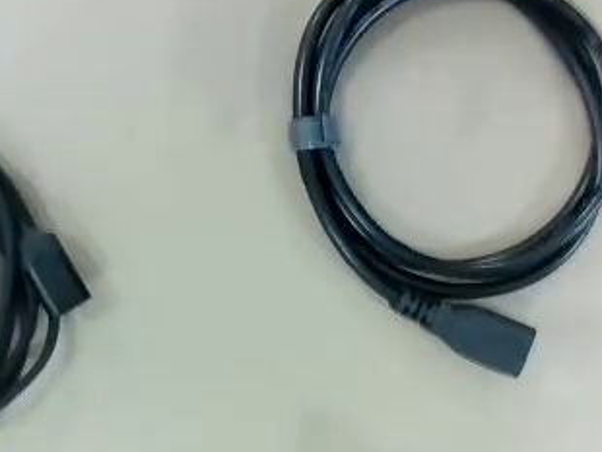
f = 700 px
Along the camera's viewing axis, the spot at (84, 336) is 26.8 cm out.
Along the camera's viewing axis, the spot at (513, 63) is 28.6 cm out.
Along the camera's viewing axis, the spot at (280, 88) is 27.5 cm out.
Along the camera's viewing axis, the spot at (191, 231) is 27.2 cm out.
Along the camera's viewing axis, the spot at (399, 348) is 28.4 cm out.
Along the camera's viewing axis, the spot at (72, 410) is 26.8 cm out.
